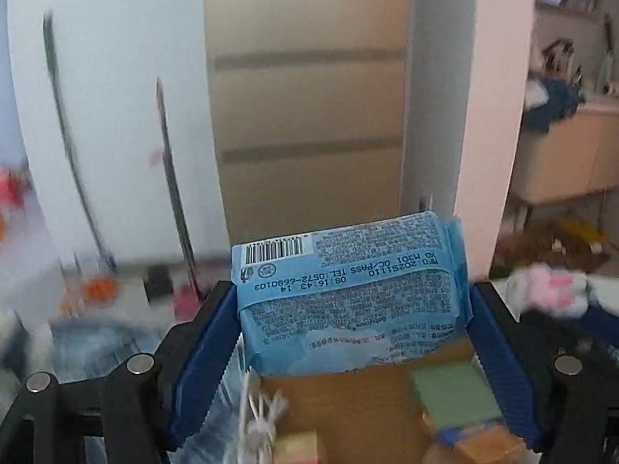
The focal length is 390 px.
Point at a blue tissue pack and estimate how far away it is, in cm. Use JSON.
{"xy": [349, 298], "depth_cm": 10.9}
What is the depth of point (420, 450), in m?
0.280
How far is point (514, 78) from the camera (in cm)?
118.6
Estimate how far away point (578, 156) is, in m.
1.401
